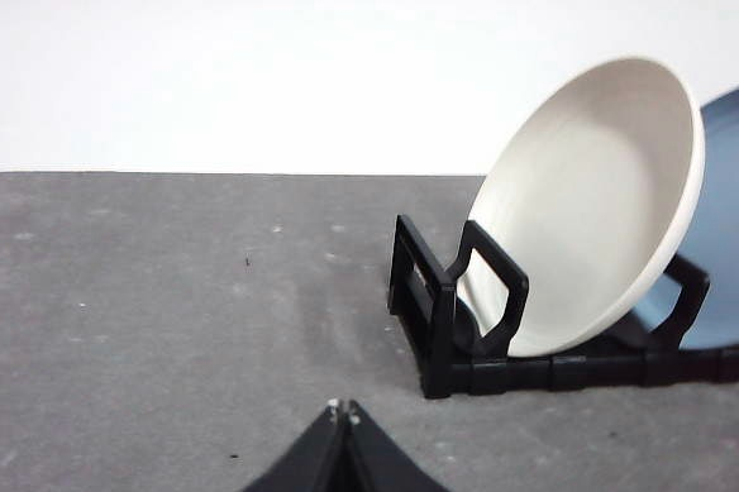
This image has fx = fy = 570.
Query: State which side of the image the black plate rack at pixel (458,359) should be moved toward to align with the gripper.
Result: left
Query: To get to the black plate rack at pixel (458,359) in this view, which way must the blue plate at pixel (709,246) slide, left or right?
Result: left
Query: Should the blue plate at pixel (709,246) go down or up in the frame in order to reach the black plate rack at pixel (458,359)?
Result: down
